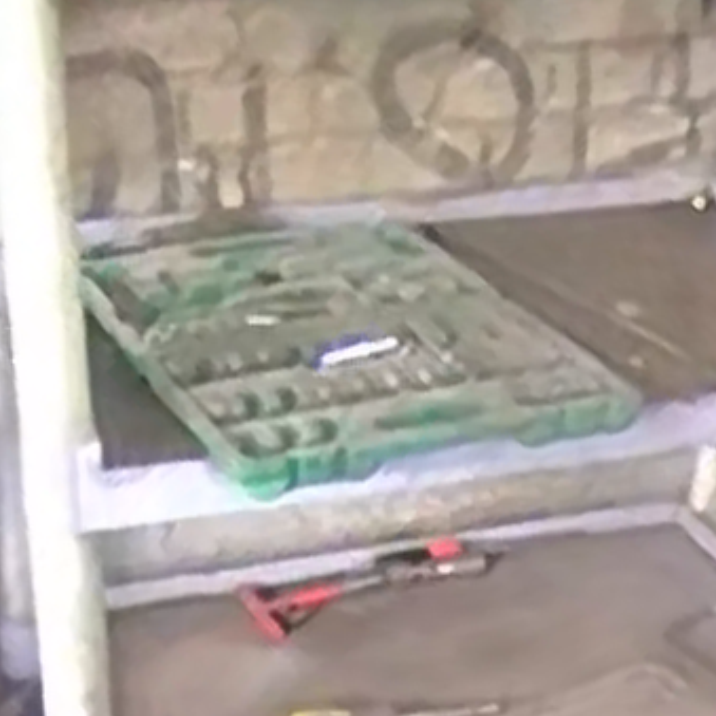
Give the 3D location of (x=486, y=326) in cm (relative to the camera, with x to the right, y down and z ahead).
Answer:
(8.9, -2.2, 116.8)

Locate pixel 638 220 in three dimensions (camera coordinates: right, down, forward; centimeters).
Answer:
(24.0, -11.7, 143.7)

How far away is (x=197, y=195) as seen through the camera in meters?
1.460

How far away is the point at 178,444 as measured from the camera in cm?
100.8

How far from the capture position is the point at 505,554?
1.555 meters

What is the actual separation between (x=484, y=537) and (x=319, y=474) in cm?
62.8

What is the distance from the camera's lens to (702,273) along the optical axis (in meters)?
1.305

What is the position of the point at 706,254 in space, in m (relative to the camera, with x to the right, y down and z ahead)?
(0.279, -0.083, 1.339)

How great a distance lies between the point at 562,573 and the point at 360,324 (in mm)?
451

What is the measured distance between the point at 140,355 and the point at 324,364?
11.6 cm

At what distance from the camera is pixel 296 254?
1.271m

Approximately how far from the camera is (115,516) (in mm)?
1022

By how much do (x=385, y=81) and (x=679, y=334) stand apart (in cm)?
44.2

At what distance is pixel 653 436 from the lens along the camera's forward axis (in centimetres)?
109.4

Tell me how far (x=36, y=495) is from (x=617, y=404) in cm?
35.5

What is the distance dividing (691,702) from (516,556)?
0.887ft

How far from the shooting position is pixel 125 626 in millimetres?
1432

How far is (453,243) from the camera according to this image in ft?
4.583
